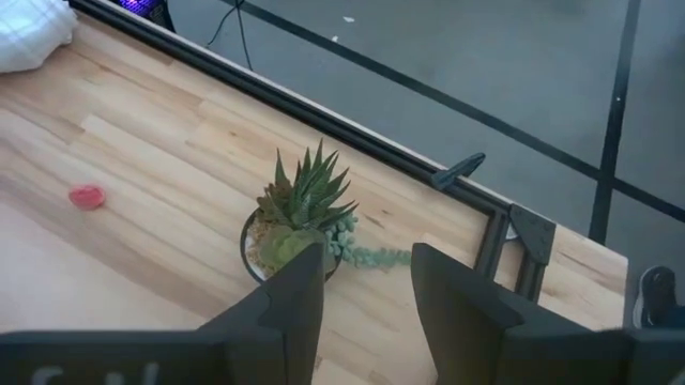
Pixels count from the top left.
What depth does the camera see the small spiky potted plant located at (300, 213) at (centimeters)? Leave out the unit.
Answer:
32.7
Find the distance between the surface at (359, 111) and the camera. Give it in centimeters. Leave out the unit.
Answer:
159.7
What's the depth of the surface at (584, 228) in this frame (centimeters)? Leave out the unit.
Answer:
151.2
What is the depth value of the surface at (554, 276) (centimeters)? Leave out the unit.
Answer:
43.0
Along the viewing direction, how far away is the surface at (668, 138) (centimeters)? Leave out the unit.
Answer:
184.3
